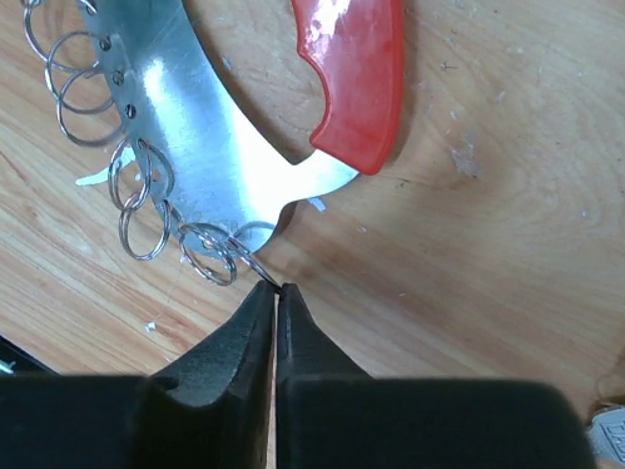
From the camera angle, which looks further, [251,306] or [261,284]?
[261,284]

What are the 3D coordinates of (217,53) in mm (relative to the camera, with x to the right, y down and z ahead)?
(-26, -50, 134)

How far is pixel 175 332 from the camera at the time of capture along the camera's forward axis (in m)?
0.182

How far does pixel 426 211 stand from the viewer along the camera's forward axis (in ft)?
0.442

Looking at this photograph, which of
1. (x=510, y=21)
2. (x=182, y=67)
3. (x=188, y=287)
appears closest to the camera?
(x=510, y=21)

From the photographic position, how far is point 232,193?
0.480ft

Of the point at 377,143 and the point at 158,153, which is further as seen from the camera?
the point at 158,153

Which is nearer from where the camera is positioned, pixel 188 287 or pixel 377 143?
pixel 377 143

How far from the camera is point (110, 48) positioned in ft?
0.458

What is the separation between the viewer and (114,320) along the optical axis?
189 mm

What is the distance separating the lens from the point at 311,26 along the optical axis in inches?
4.63

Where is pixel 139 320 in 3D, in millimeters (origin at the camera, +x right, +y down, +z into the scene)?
(-66, 33, 185)

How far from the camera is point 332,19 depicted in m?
0.115

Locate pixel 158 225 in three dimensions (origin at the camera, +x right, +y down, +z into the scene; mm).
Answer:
(-52, -3, 164)

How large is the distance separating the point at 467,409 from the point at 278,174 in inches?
4.44

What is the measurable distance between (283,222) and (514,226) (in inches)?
2.54

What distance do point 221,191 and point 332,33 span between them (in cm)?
5.7

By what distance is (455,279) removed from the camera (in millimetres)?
140

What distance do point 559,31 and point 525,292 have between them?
0.067m

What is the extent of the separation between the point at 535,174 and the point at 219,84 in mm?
87

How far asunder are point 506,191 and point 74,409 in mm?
118

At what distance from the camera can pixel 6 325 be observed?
0.211 meters

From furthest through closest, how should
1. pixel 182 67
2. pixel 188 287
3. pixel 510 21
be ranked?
pixel 188 287, pixel 182 67, pixel 510 21
